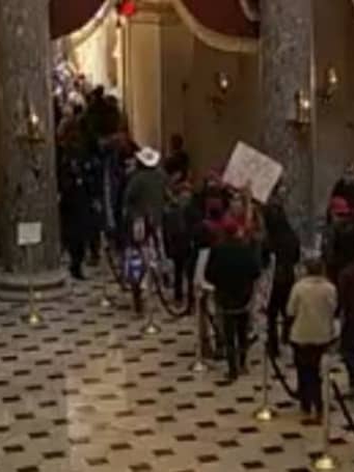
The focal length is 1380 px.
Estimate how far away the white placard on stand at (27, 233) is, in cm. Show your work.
Opposite edges: (16, 233), (42, 233)
Real size ~ 29.7 cm
Size in the image = 42 - 16 = 26 px
Distance from the camera = focal length * real size / size in the image = 1380 * 29.7 / 26 = 1576.4 cm
